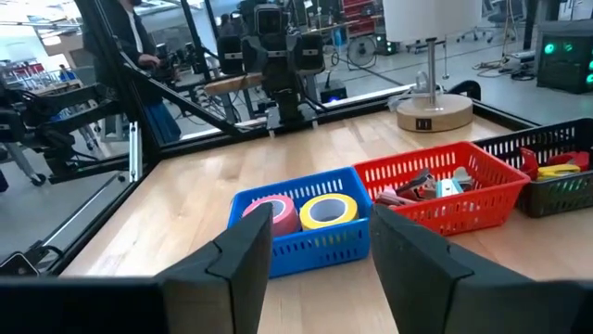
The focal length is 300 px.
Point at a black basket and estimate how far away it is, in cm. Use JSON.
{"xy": [559, 195], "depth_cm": 29.4}
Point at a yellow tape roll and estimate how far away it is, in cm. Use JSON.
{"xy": [330, 209], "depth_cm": 32.6}
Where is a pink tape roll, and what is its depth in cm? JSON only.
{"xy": [287, 222], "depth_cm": 32.3}
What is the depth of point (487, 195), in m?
0.29
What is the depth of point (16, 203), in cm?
295.3
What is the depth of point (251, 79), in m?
1.96
